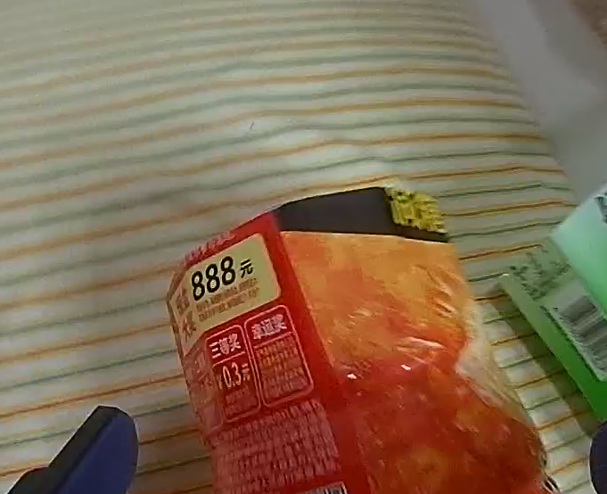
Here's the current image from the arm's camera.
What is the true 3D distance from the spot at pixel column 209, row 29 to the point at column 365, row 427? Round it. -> I'd say 18 cm.
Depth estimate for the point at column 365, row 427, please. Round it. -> It's about 10 cm away.
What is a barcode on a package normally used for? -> It is scanned to identify the product, for example at a shop checkout.
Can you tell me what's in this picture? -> A red and orange package with Chinese text and the number 888 sits on a striped cloth, with green packaging to its right and dark gripper tips at the lower edges.
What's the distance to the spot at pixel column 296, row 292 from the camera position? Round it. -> That's 11 cm.
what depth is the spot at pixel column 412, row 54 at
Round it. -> About 23 cm from the camera.
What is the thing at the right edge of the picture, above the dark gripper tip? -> It looks like green and white product packaging with a barcode on it.
